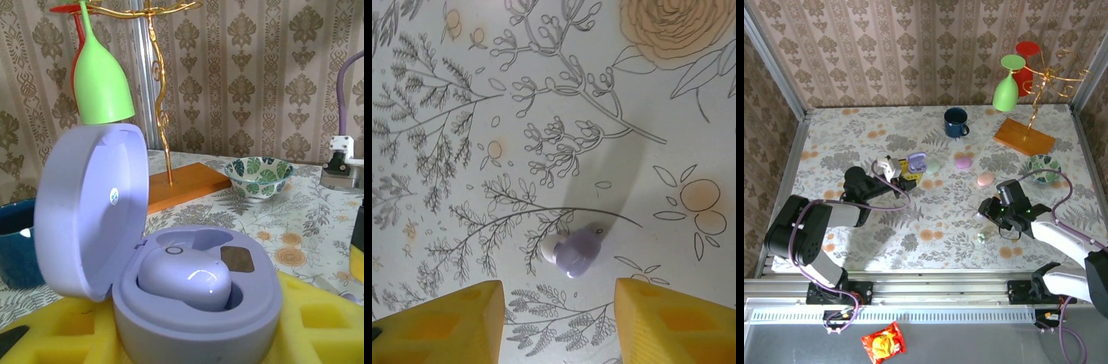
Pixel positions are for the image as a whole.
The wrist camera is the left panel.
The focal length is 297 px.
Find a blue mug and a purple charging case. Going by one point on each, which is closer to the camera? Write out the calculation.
Blue mug: at (6, 246), depth: about 32.8 cm
Purple charging case: at (199, 318), depth: about 5.4 cm
Depths: 5.4 < 32.8
Closer: purple charging case
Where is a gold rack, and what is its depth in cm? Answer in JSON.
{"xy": [162, 84], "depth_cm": 49.2}
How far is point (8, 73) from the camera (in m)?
0.486
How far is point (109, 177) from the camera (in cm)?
8.9
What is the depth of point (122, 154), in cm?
9.6
